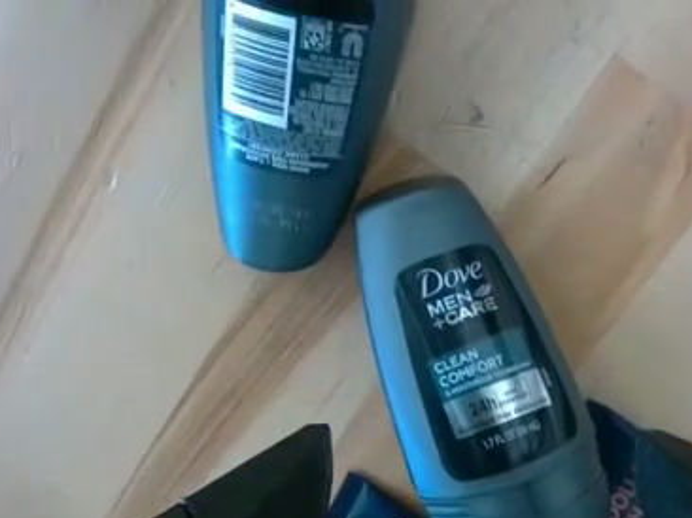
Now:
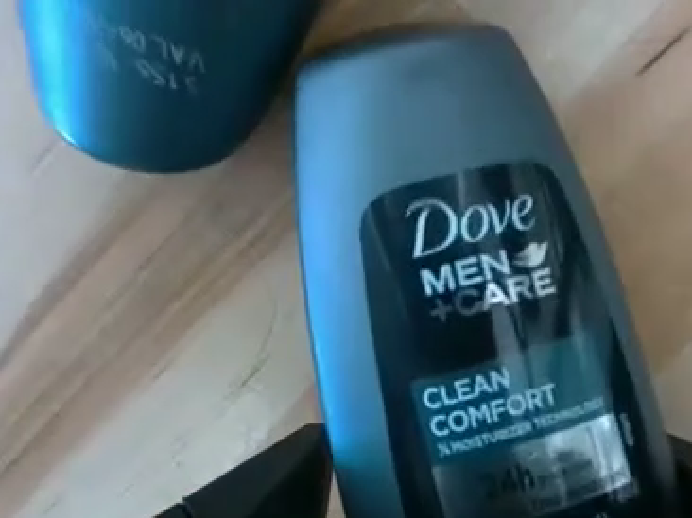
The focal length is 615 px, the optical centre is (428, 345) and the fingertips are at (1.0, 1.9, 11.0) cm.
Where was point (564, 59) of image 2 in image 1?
[497, 183]
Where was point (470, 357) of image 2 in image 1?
[455, 345]
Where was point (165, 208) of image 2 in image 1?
[283, 291]
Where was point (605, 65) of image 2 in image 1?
[521, 184]
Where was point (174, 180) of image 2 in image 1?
[289, 276]
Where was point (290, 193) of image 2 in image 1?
[354, 275]
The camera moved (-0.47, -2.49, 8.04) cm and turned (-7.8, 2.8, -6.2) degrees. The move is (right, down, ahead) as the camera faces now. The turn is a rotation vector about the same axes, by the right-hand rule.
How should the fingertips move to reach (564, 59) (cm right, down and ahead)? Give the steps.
Same point in image 1: (497, 183)
Lens distortion: small
Corrected for the turn = (497, 183) rotated by (7.8, -2.8, 6.2) degrees = (492, 98)
Disparity in x = 492 - 564 = -72 px
Pixels from centre = 492 - 428 = 64 px
Depth = (focal length * move right - pixels from centre * move ahead) / disparity = (615 * (-0.47) - 64 * 8.04) / (-72) = (-289.05 - 514.56) / (-72) = -803.61 / (-72) = 11.2 cm
Right of the camera = (x - centre x) * depth / focal length = (564 - 428) * 11.2 / 615 = 2.5 cm
Down from the camera = (y - centre y) * depth / focal length = (59 - 345) * 11.2 / 615 = -5.2 cm
Offset = (right, down, depth) - fingertips = (2.5, -5.2, 11.2) - (1.0, 1.9, 11.0) = (1.5, -7.1, 0.2) cm
Between the fingers? no
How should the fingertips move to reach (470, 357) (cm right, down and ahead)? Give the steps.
Same point in image 1: (455, 345)
Lens distortion: small
Corrected for the turn = (455, 345) rotated by (7.8, -2.8, 6.2) degrees = (429, 262)
Disparity in y = 262 - 357 = -95 px
Pixels from centre = 262 - 345 = -83 px
Depth = (focal length * move down - pixels from centre * move ahead) / disparity = (615 * (-2.49) - (-83) * 8.04) / (-95) = (-1531.35 - (-667.32)) / (-95) = -864.03 / (-95) = 9.1 cm
Right of the camera = (x - centre x) * depth / focal length = (470 - 428) * 9.1 / 615 = 0.6 cm
Down from the camera = (y - centre y) * depth / focal length = (357 - 345) * 9.1 / 615 = 0.2 cm
Offset = (right, down, depth) - fingertips = (0.6, 0.2, 9.1) - (1.0, 1.9, 11.0) = (-0.4, -1.7, -1.9) cm
Between the fingers? no
